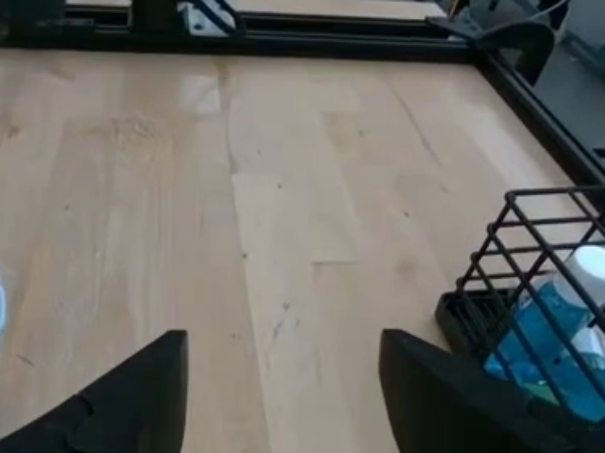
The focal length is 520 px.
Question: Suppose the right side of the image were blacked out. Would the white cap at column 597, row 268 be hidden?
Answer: yes

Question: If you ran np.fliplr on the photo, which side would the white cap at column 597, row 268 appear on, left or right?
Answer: left

